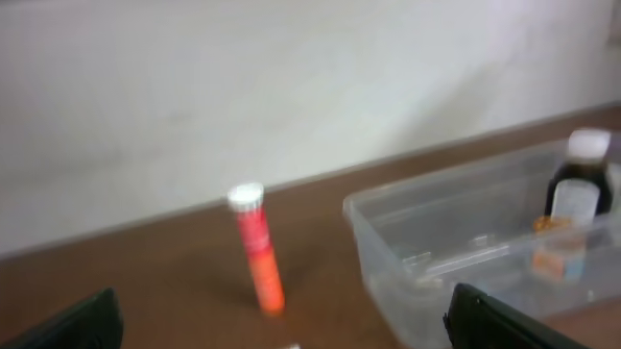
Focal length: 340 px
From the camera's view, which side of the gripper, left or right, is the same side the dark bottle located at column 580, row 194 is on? right
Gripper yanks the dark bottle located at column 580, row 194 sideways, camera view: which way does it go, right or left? left
